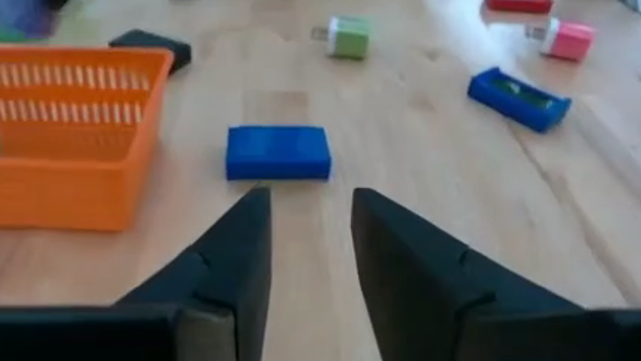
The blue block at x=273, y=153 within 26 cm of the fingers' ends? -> yes
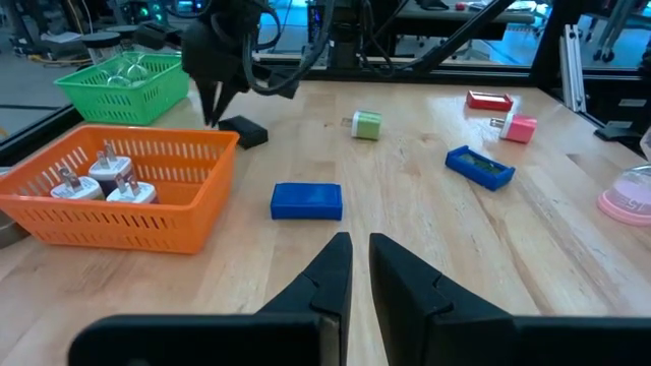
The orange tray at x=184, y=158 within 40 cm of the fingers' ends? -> yes
